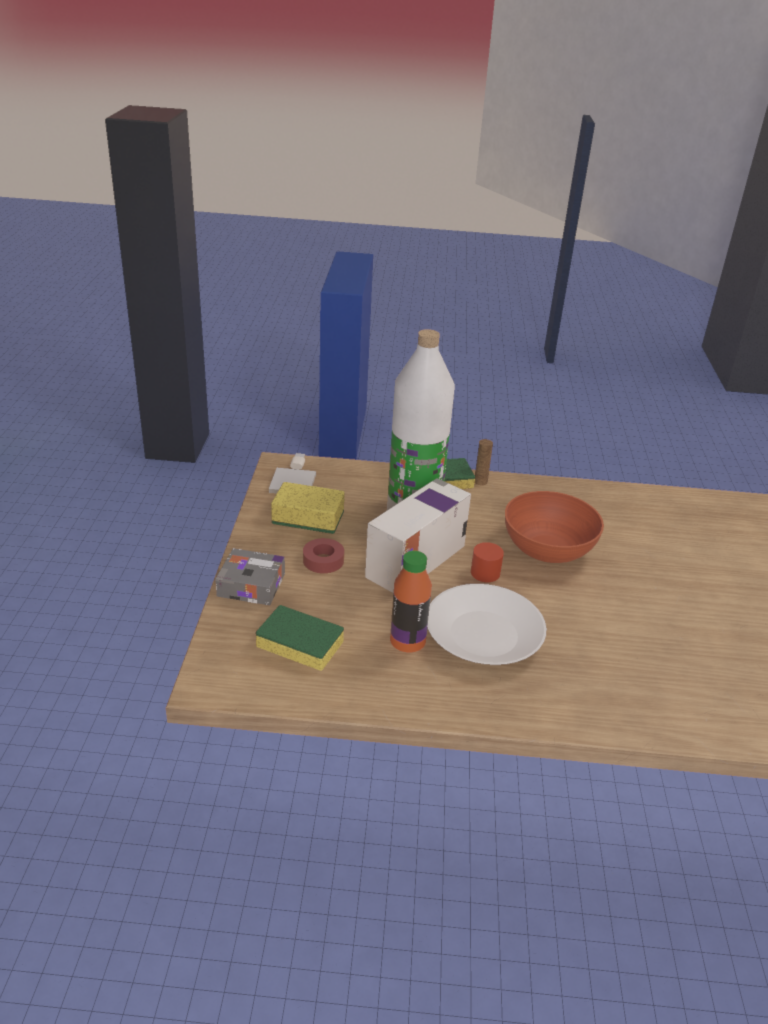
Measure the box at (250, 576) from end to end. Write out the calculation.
Real size ≈ 8.3 cm
Edges: (220, 571), (280, 581)
Size in pixels = √((280 - 220)² + (581 - 571)²) = 61 px
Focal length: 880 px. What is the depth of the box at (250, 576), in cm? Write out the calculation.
Distance = focal length · real size / size in pixels = 880 · 8.3 / 61 = 119.7 cm
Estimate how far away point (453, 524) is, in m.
1.300
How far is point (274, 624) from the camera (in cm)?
115.2
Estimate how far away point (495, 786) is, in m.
2.021
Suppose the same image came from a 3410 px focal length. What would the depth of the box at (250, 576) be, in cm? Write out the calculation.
Distance = focal length · real size / size in pixels = 3410 · 8.3 / 61 = 464.0 cm
